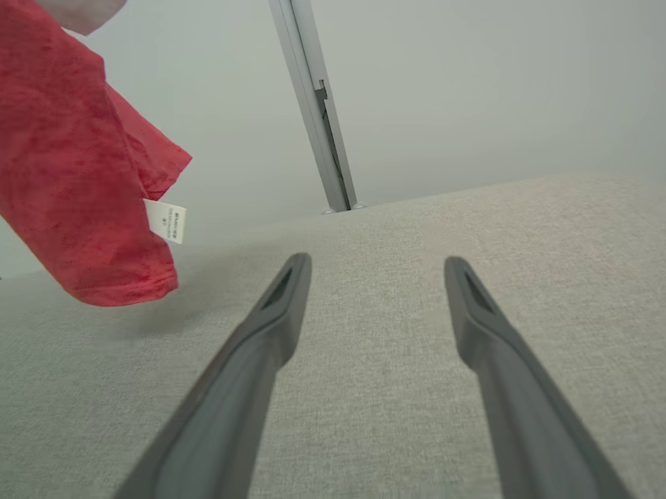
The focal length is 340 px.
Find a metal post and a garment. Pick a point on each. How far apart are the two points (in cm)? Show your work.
Metal post: pixel (314, 104), depth ≈ 64.8 cm
Garment: pixel (57, 159), depth ≈ 19.6 cm
Difference across the image ≈ 22.8 cm
Depth difference = 64.8 - 19.6 = 45.2 cm
Distance = sqrt(difference across the image^2 + depth difference^2) = sqrt(22.8^2 + 45.2^2) = 50.6 cm
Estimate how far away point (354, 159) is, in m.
0.704
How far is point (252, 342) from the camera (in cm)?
7.4
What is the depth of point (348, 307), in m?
0.264
